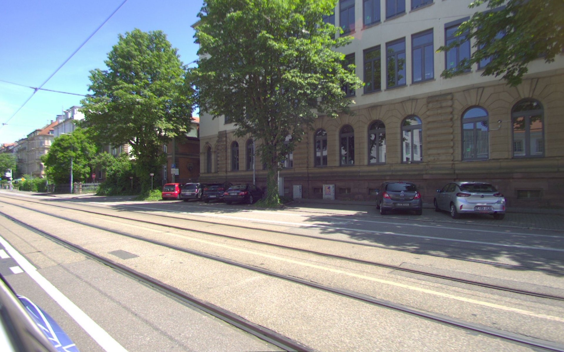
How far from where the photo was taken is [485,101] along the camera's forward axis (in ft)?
51.4

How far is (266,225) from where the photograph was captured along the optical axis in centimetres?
1101

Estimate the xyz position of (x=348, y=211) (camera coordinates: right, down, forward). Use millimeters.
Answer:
(3932, 1958, 16229)

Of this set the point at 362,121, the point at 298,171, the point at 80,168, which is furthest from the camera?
the point at 80,168

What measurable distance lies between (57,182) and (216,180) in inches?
1398

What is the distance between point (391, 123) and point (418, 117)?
159cm

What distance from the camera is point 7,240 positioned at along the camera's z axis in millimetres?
8408

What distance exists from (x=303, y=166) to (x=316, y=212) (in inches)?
307

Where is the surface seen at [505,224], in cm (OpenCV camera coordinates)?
(832, 175, 1068)

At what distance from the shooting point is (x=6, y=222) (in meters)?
12.9

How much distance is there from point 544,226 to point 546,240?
3009 mm

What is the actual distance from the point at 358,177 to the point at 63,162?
43.6 meters

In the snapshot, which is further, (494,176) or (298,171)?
(298,171)

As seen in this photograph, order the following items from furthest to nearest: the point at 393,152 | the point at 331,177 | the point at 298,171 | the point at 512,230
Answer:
the point at 298,171
the point at 331,177
the point at 393,152
the point at 512,230

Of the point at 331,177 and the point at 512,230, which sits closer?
the point at 512,230

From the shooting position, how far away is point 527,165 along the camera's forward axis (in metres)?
14.5

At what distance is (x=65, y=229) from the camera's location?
10417mm

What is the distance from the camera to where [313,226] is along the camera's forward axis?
10.6 meters

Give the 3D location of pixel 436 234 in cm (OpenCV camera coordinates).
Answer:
(478, 174, 880)

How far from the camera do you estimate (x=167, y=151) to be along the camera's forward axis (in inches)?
1526

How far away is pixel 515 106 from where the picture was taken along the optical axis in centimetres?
1506

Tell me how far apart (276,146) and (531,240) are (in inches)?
487

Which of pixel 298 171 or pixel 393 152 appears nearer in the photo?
pixel 393 152
